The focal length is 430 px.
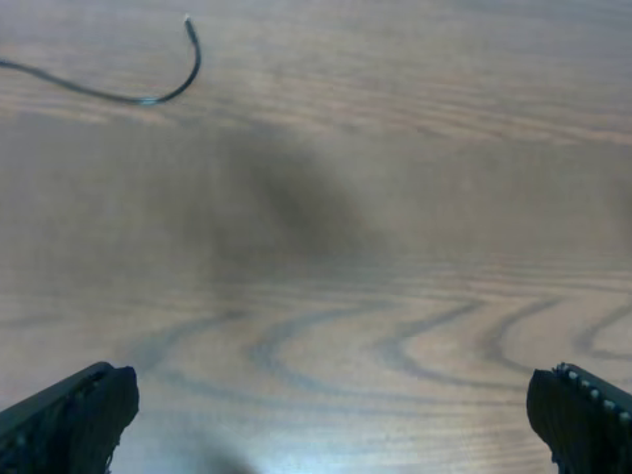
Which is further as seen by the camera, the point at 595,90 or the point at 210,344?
the point at 595,90

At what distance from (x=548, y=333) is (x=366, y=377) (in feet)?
0.599

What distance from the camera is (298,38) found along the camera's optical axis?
1.542ft

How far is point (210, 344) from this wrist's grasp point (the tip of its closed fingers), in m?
0.276

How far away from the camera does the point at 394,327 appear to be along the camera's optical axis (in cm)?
37.6

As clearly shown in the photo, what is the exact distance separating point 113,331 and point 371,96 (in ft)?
1.098

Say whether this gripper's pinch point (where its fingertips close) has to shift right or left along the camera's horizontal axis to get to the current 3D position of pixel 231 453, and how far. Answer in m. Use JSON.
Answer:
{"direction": "left", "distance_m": 0.068}

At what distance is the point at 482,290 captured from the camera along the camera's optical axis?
39.9 centimetres

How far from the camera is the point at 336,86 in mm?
456

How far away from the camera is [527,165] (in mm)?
456

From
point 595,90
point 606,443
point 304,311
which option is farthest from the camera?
point 595,90

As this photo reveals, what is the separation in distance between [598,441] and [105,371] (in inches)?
3.90

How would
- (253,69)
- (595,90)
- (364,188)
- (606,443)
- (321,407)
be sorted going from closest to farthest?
(606,443) < (321,407) < (364,188) < (253,69) < (595,90)

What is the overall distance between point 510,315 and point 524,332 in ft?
0.066

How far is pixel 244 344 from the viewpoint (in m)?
0.354

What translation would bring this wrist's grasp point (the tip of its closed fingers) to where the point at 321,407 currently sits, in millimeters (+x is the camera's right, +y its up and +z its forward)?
(2, -104, 251)

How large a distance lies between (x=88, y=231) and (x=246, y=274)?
137 millimetres

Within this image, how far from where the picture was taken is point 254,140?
420mm

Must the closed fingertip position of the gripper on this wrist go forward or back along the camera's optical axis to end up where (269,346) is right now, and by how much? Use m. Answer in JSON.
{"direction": "forward", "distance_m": 0.261}

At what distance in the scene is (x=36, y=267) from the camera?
0.353m

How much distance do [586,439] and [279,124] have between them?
0.391 metres

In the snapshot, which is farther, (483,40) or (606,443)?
(483,40)

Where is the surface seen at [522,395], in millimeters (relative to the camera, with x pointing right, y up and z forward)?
(183, -141, 370)

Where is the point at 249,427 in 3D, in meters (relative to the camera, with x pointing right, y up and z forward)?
(-0.051, -0.148, 0.334)

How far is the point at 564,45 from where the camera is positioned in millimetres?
528

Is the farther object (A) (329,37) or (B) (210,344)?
(A) (329,37)

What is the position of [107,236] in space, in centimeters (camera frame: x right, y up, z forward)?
(-17.6, 0.1, 36.9)
